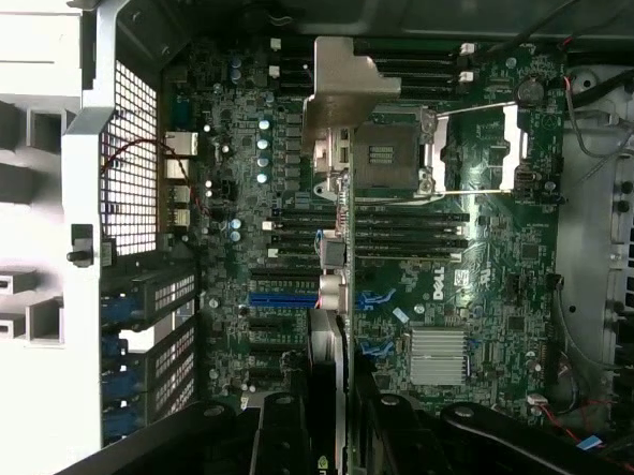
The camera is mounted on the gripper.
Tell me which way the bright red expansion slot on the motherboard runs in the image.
No slot is red; the brightly coloured one is blue.
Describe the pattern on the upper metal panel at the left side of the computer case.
It has a grid of small openings, like a mesh.
More than 0.6 meters between the camera and point (533, 9)?
no
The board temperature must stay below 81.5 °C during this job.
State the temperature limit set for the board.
The board must stay below 81.5 °C.
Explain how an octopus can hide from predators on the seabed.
It can change its skin colour and texture to blend in with its surroundings.
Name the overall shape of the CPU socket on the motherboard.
Square
